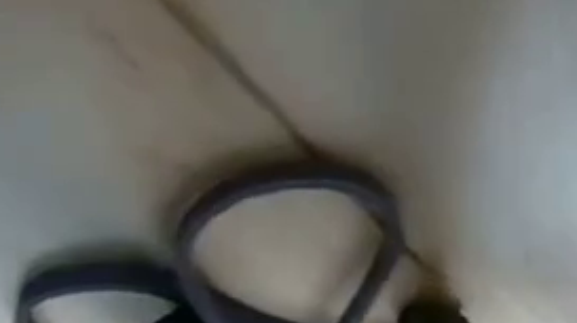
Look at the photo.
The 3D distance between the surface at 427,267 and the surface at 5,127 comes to 5.7 centimeters.
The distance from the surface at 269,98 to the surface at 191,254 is 2.6 centimeters.
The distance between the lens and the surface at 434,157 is 7.7 centimeters.
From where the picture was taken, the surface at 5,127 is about 7.2 centimeters away.
